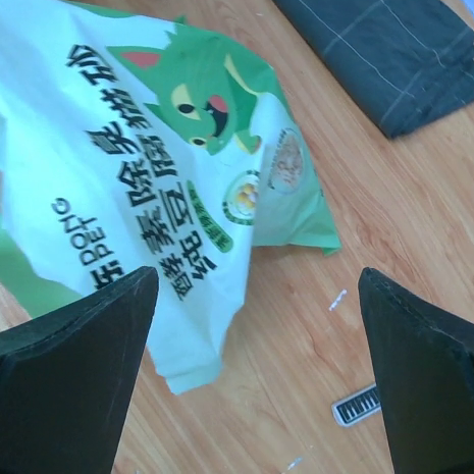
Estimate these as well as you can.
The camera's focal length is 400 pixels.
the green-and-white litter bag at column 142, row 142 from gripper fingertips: 12 centimeters
